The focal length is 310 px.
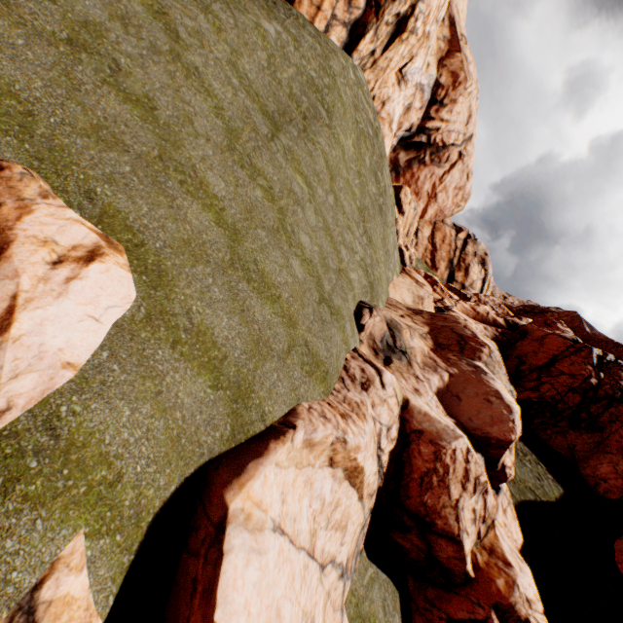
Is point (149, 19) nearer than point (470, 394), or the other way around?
point (149, 19)

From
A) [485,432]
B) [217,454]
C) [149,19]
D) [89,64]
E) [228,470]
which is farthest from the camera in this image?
[485,432]

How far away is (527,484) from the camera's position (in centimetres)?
2186

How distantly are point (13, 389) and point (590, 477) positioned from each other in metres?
36.7

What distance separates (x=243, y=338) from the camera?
7.98 metres

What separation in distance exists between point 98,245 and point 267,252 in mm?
5093

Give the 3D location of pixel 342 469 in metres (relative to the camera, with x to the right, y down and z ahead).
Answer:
(0.88, 4.56, 8.98)

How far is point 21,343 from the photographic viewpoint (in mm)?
4320

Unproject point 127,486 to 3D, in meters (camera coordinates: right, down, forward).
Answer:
(-2.91, 2.76, 4.92)

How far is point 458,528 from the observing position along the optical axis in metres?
11.9

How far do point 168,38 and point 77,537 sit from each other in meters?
12.9

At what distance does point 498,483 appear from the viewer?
1599 cm

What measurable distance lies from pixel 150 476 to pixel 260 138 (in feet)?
38.3

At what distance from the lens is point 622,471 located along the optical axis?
83.8 ft

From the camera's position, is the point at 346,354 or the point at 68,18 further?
the point at 346,354

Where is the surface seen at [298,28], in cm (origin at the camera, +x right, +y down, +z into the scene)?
(-76, -1641, 1808)

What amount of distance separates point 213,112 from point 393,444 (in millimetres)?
13430

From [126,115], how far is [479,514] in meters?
18.6

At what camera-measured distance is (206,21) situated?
11633 millimetres

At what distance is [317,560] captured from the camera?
774 centimetres

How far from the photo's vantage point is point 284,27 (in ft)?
54.1

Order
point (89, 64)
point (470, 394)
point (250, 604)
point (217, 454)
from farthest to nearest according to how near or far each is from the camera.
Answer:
point (470, 394)
point (89, 64)
point (217, 454)
point (250, 604)

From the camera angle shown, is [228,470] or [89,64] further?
[89,64]
